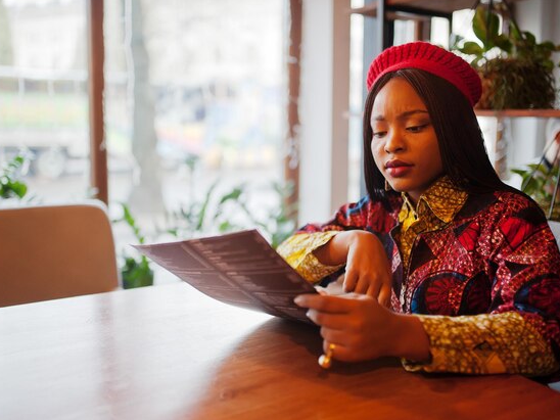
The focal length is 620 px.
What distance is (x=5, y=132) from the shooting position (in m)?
2.79

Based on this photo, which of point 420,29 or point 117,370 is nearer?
point 117,370

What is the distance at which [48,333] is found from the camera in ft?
3.33

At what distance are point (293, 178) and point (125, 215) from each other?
107 centimetres

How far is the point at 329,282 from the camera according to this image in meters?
1.32

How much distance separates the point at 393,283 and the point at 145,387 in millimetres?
588

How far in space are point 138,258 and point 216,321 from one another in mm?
2077

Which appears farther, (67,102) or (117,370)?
(67,102)

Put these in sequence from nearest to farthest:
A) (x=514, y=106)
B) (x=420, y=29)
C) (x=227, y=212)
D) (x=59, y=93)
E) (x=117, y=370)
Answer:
(x=117, y=370) < (x=514, y=106) < (x=420, y=29) < (x=59, y=93) < (x=227, y=212)

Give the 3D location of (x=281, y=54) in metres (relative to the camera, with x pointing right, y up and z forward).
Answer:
(0.01, 0.88, 3.51)

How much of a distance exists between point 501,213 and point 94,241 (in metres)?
1.18

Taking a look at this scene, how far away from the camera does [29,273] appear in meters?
1.69

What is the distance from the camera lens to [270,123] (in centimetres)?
359

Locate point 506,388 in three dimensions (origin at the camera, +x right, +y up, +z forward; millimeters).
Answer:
(295, -233, 810)

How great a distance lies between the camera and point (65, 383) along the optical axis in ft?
2.67

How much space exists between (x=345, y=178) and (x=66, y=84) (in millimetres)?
1525

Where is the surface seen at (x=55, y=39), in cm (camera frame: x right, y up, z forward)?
(-103, 78, 284)

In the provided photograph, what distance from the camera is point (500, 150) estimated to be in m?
2.61

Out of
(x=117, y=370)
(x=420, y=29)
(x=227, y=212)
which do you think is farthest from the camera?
(x=227, y=212)

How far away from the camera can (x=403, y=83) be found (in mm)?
1093

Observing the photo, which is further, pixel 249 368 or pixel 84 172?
pixel 84 172

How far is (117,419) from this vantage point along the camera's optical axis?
28.3 inches

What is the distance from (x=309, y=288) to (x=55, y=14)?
8.16 ft
